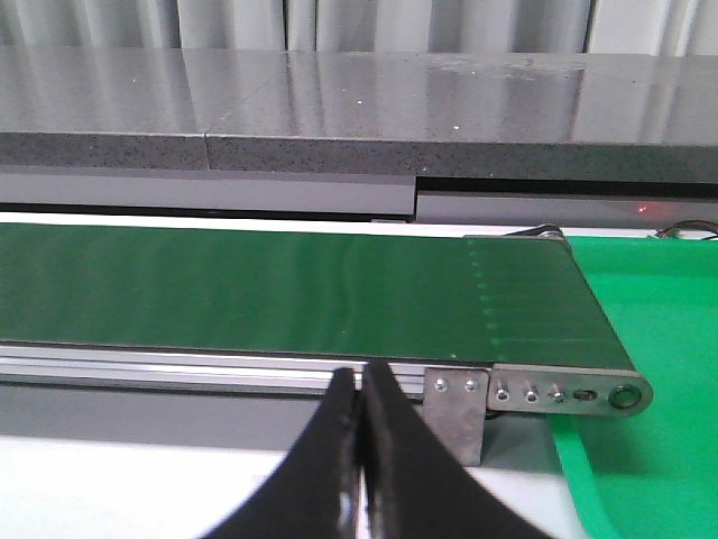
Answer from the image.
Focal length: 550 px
Prompt: Quick check: fingertips to the green tray @ (642, 472), along the approach axis, how far?
Response: 14.9 centimetres.

Prompt: how far left or right do the fingers have to go to be in line with the green tray @ (642, 472)
Response: 15.4 centimetres right.

Prompt: how much up/down does the arm need to go, in the end effector's frame, to face the green tray @ (642, 472) straight on
Response: 14.8 centimetres down.

